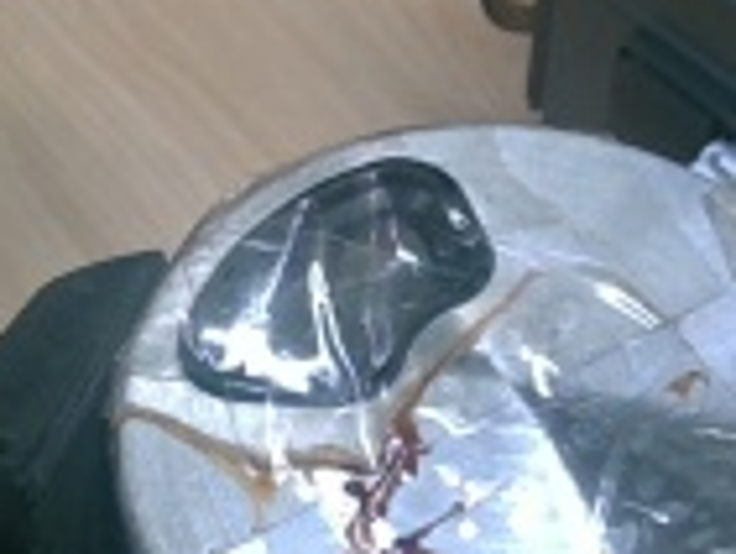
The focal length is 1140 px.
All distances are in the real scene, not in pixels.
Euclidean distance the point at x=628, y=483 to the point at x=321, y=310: 2.4 cm
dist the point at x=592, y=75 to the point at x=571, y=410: 22.1 cm
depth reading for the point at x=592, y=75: 28.4 cm
